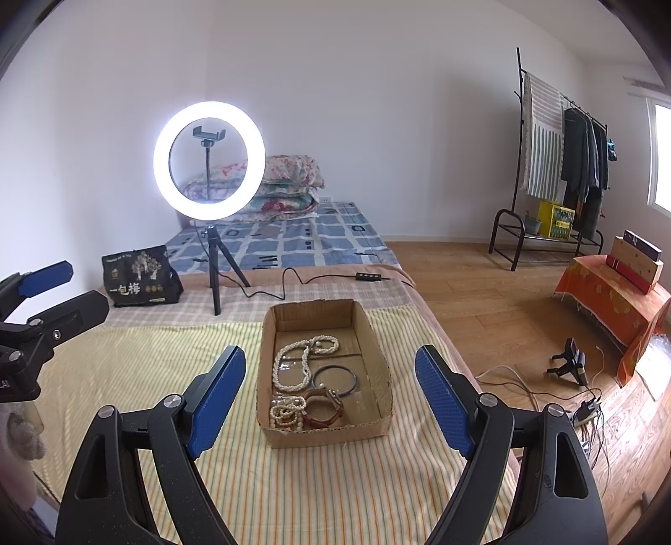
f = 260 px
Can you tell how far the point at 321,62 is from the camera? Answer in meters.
1.27 meters.
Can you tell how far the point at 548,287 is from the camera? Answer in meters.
1.28 meters.
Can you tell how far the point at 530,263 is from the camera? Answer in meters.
1.59 meters.
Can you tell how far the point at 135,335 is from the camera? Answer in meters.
0.46 meters.
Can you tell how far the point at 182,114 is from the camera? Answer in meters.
0.38 meters.
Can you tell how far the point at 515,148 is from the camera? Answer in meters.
1.54 meters.
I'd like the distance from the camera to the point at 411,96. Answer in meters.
1.40 meters.
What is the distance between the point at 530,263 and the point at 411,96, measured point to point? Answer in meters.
1.54 meters.
